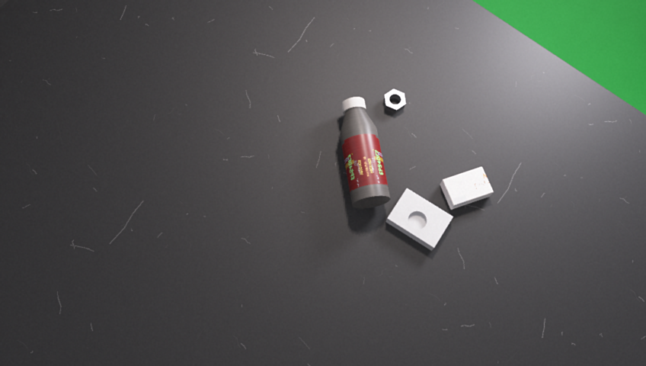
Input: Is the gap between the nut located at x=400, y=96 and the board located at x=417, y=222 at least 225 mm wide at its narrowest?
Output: no
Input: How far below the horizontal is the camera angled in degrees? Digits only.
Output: 71
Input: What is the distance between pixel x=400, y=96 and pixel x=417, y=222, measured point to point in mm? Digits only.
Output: 172
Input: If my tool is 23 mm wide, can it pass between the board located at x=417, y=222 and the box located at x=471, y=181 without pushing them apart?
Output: no
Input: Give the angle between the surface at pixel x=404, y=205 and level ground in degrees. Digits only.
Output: 0
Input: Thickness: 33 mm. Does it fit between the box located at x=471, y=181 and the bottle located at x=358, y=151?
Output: yes
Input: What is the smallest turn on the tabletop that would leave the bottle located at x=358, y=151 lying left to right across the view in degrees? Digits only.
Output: 81
